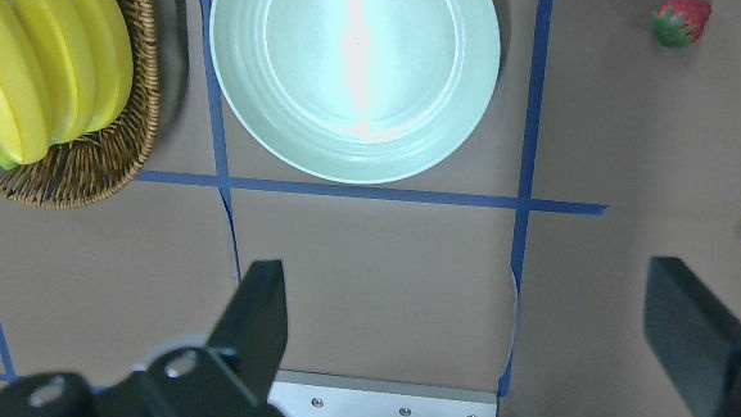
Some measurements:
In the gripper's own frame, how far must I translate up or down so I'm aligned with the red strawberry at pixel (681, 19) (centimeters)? 5.9 centimeters up
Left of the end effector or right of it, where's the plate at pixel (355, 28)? left
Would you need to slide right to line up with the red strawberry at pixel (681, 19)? yes
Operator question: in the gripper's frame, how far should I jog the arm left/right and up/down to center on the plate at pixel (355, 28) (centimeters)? 6.3 centimeters left / 5.2 centimeters up
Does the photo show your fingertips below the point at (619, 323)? no
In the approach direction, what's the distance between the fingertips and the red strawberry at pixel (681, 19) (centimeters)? around 23.1 centimeters
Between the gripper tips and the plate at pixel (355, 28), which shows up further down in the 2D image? the gripper tips
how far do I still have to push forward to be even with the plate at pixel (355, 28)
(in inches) around 10.7 inches
